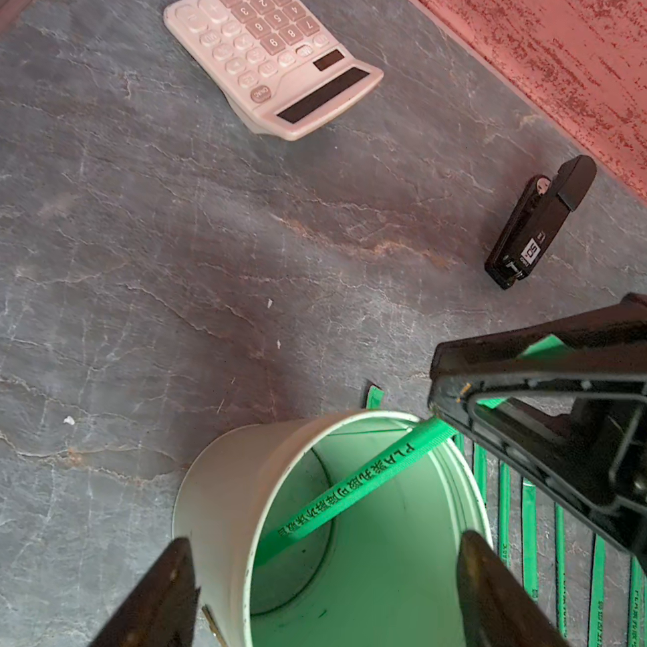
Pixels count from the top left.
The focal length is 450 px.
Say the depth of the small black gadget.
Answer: approximately 16.6 inches
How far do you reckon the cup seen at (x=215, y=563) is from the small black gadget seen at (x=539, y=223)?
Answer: approximately 15.2 inches
